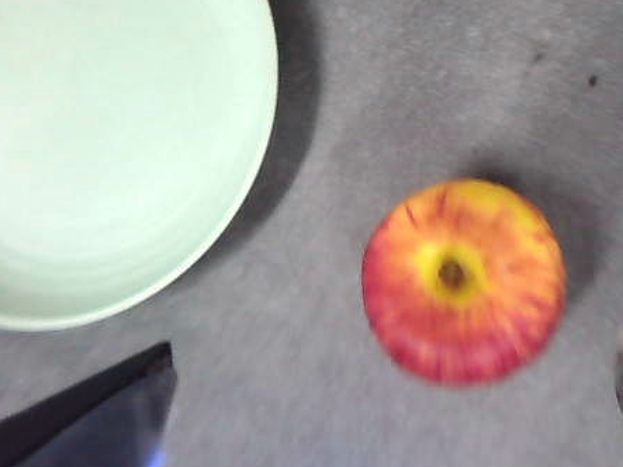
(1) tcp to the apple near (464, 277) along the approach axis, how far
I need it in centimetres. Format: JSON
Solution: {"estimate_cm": 7.1}
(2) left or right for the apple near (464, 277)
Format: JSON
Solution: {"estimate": "right"}
